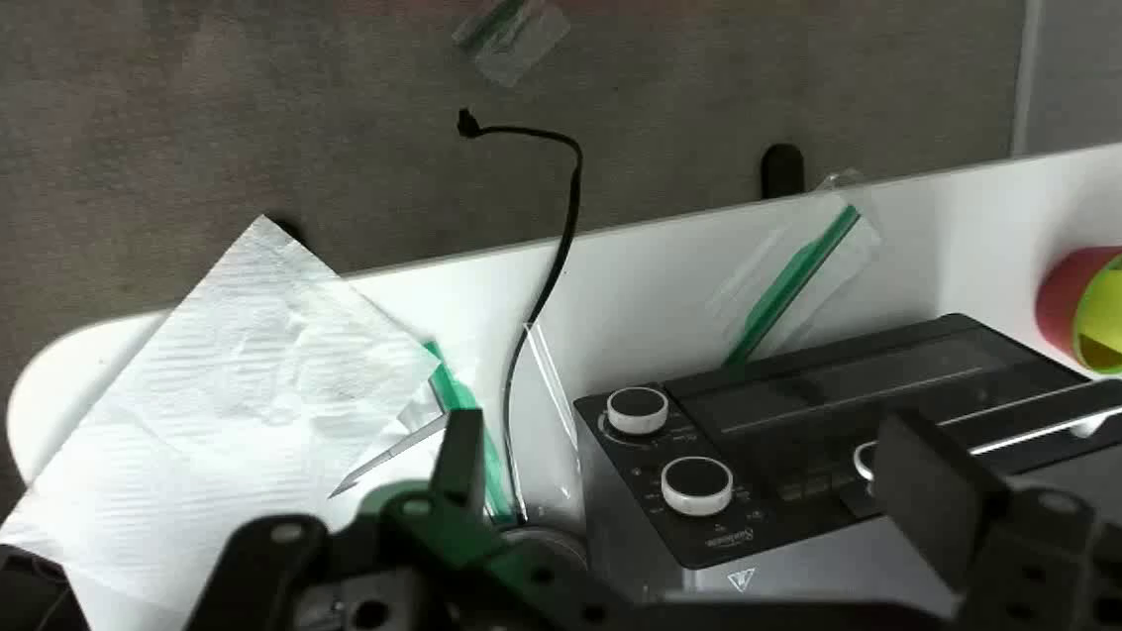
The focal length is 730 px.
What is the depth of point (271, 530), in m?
0.11
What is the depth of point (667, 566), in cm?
42.1
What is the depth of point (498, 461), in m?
0.57
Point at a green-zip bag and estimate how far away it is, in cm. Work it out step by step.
Pixel: (791, 286)
Edges: (734, 341), (853, 206)
Apparent size = √((853 − 734)² + (341 − 206)²) = 180 px
Physical size ≈ 14.3 cm
Distance from the camera = focal length × physical size ÷ apparent size = 730 × 14.3 ÷ 180 = 58.0 cm
